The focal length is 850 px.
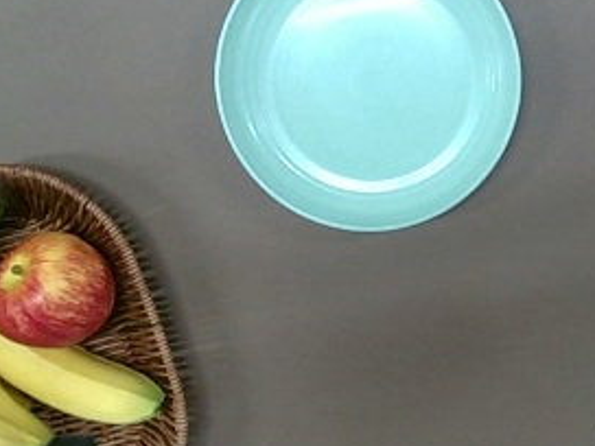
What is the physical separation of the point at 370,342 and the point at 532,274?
122mm

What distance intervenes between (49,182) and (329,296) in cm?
20.2

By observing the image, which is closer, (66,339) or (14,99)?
(66,339)

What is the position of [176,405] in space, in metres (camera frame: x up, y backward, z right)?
(-0.123, -0.608, -0.081)

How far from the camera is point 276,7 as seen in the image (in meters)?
0.554

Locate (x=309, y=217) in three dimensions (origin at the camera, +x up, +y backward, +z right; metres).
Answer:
(0.004, -0.566, 0.009)

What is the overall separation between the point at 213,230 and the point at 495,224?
0.195m

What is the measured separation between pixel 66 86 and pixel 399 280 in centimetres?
26.6

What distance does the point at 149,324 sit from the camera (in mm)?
602

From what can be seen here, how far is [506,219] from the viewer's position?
1.855ft

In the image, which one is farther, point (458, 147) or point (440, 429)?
point (440, 429)

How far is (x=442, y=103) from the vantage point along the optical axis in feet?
1.807

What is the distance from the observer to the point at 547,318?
57.4cm

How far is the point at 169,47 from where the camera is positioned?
583 millimetres

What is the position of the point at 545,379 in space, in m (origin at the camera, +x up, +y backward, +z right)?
(-0.108, -0.584, 0.172)

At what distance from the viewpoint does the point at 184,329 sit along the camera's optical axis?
624mm

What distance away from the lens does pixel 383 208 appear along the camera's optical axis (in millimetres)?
562

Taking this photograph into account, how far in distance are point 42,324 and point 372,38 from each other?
10.90 inches

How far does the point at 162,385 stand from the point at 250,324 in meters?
0.072

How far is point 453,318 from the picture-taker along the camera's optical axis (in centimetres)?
58.7
